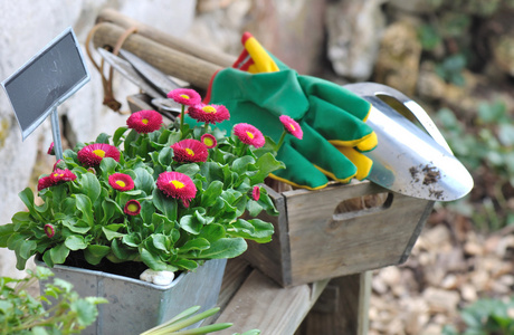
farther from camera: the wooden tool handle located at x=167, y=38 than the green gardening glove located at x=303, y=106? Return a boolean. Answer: True
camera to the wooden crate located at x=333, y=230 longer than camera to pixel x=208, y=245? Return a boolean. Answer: True
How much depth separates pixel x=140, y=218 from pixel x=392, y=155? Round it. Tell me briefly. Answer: Around 12 centimeters deeper.
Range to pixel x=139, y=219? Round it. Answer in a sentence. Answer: Its depth is about 65 centimeters.
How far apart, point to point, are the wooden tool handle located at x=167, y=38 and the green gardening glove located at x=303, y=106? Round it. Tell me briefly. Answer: About 25 centimeters apart.
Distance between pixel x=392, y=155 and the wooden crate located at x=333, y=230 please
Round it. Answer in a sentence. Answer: They're about 8 centimeters apart.
